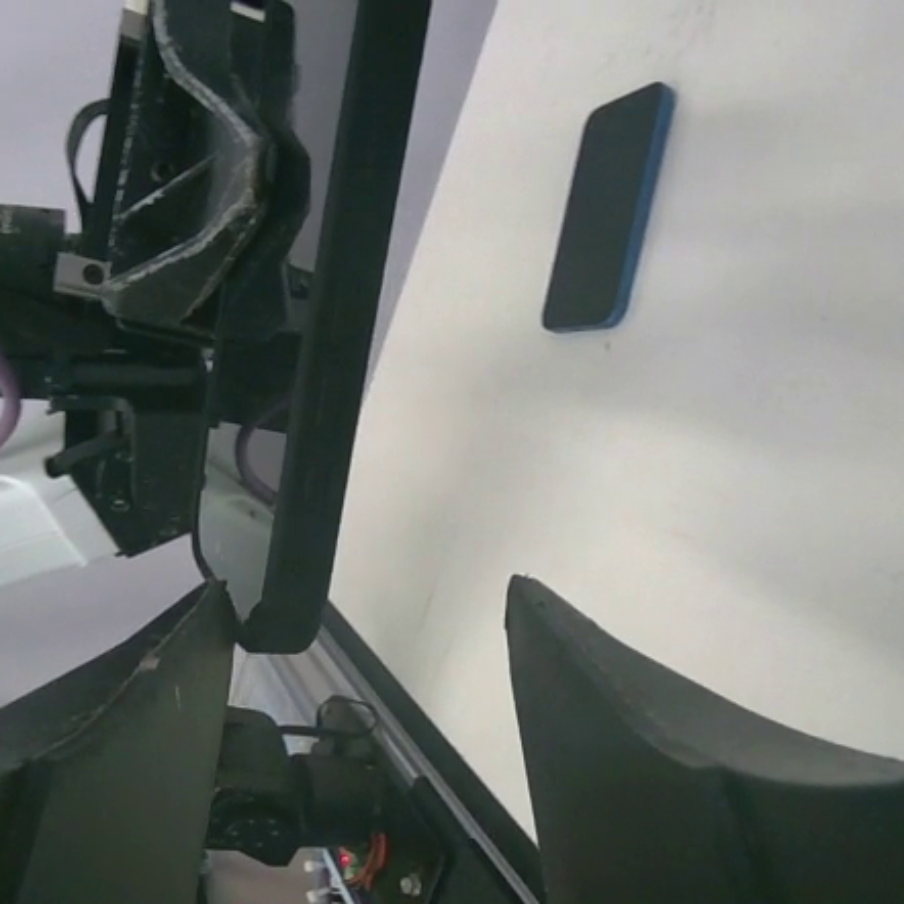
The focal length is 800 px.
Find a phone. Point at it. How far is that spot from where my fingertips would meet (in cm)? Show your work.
Where the fingertips would meet: at (370, 595), depth ≈ 14.9 cm
Phone: at (610, 209), depth ≈ 47.7 cm
Forward = object depth − fingertip depth = 47.7 − 14.9 = 32.8 cm
Right of the fingertips ≈ 14.1 cm
Down from the fingertips ≈ -19.3 cm
Total distance = √(forward² + right² + down²) = √(32.8² + 14.1² + (-19.3)²) = 40.6 cm
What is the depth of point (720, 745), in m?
0.073
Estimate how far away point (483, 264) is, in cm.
60.8
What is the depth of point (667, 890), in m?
0.067
